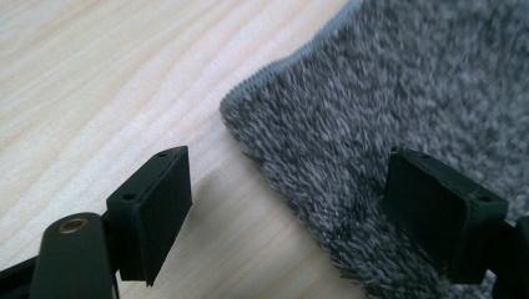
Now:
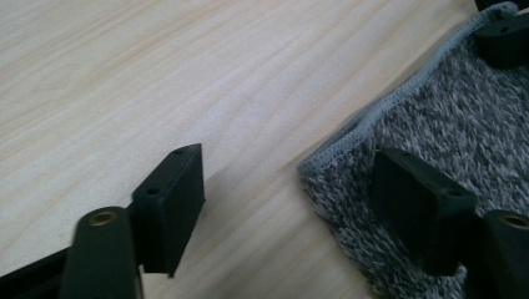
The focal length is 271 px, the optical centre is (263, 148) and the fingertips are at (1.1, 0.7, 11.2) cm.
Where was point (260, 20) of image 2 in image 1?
out of view
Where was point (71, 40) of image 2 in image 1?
[17, 3]
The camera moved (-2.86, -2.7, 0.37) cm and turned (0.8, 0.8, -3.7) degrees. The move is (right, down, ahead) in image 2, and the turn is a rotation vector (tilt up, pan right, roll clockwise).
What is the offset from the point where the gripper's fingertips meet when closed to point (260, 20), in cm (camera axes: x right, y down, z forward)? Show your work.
Match in image 1: out of view, so can't triangulate
Depth ~ 14.2 cm
Right of the camera = (x - centre x) * depth / focal length = (260 - 263) * 14.2 / 271 = -0.2 cm
Down from the camera = (y - centre y) * depth / focal length = (20 - 148) * 14.2 / 271 = -6.7 cm
Offset = (right, down, depth) - fingertips = (-0.2, -6.7, 14.2) - (1.1, 0.7, 11.2) = (-1.3, -7.4, 3.0) cm
Would the fingertips close on that exact spot? no
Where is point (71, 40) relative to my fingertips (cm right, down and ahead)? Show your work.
Match in image 1: (17, 3)
Lens distortion: small
With the camera's turn undone = (17, 3) rotated by (-0.8, -0.8, 3.7) degrees = (22, -10)
Parallax in y = -10 - 40 = -50 px
Pixels from centre = -10 - 148 = -158 px
Depth = (focal length * move down - pixels from centre * move ahead) / parallax = (271 * (-2.7) - (-158) * 0.37) / (-50) = (-731.7 - (-58.46)) / (-50) = -673.24 / (-50) = 13.5 cm
Right of the camera ~ -9.7 cm
Down from the camera ~ -5.5 cm
Offset = (right, down, depth) - fingertips = (-9.7, -5.5, 13.5) - (1.1, 0.7, 11.2) = (-10.8, -6.2, 2.3) cm
Would the fingertips close on that exact spot? no
